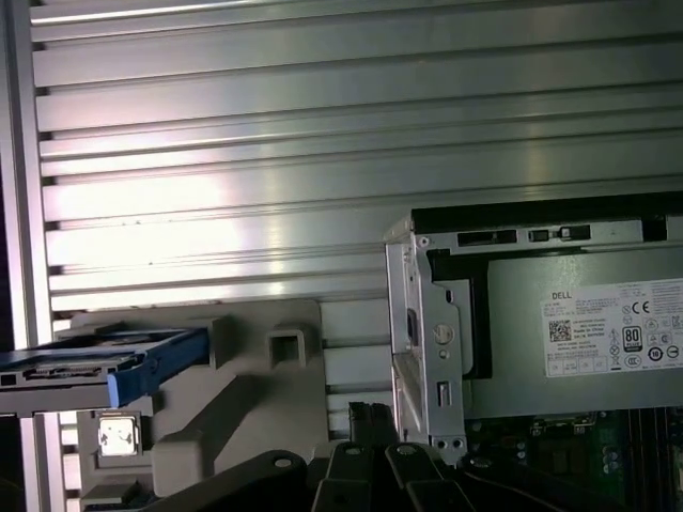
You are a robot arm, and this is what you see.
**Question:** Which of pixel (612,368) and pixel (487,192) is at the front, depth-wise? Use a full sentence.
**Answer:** Checking pixel (612,368) against pixel (487,192), the one with less depth is pixel (612,368).

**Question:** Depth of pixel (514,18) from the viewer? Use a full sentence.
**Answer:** The distance between the camera and pixel (514,18) comes out to 36 cm.

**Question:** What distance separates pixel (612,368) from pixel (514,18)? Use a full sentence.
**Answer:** Measured point to point, pixel (612,368) and pixel (514,18) are 30 cm apart.

